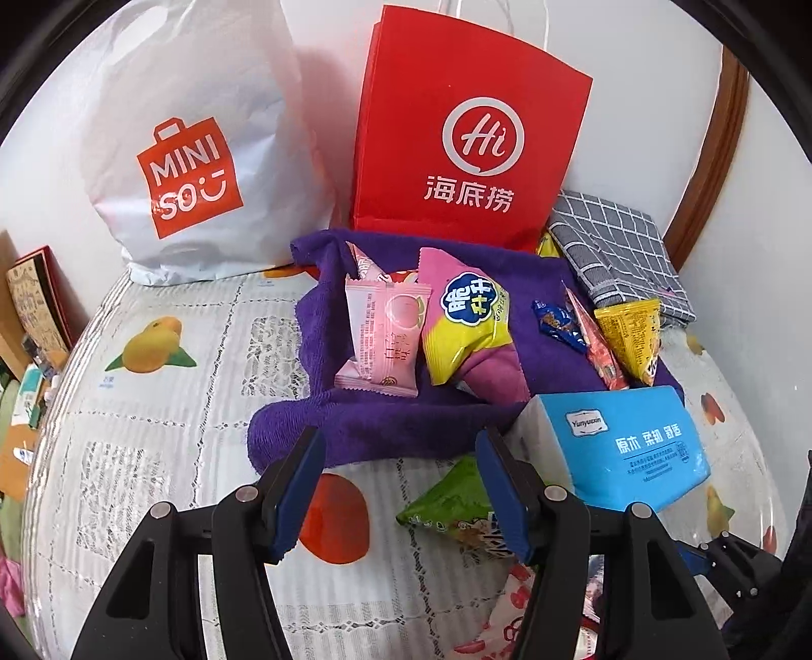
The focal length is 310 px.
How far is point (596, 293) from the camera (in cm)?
29.7
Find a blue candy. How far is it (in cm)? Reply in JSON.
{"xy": [556, 323], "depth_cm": 27.8}
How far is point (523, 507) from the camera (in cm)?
7.1
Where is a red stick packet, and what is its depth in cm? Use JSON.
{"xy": [599, 351], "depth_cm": 25.6}
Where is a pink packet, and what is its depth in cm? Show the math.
Location: (383, 338)
Opposite edges: (351, 332), (419, 340)
Size in pixels = √((419 - 351)² + (340 - 332)²) = 68 px
Real size ≈ 4.3 cm
Distance from the camera = focal length × real size / size in pixels = 310 × 4.3 / 68 = 19.6 cm
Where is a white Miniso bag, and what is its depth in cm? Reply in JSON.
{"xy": [193, 147], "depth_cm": 16.7}
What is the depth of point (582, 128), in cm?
31.8
